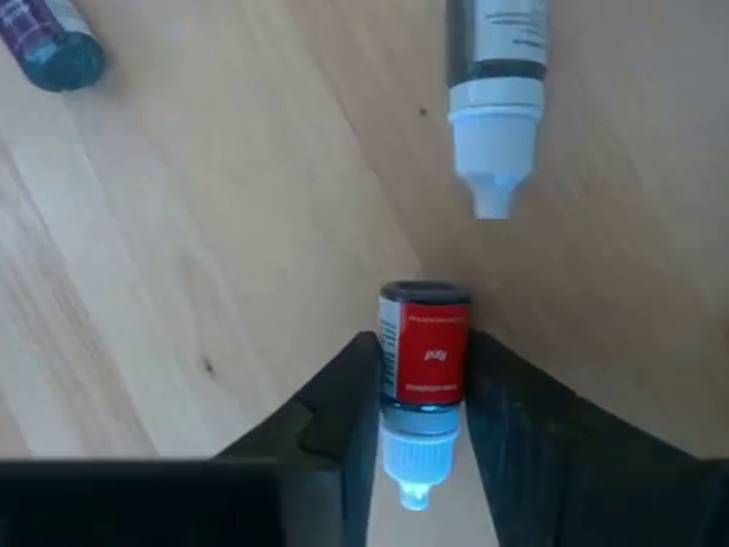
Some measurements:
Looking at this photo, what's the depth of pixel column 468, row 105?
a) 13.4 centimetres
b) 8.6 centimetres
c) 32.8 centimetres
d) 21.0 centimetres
b)
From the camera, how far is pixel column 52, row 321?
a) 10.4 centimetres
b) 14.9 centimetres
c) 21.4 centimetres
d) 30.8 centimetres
b)
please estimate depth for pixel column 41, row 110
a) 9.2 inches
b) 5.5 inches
b)
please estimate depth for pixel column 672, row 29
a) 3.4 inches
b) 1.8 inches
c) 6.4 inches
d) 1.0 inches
a)
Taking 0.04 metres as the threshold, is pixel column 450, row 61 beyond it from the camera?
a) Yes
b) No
a)
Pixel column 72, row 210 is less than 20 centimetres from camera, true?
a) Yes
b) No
a)
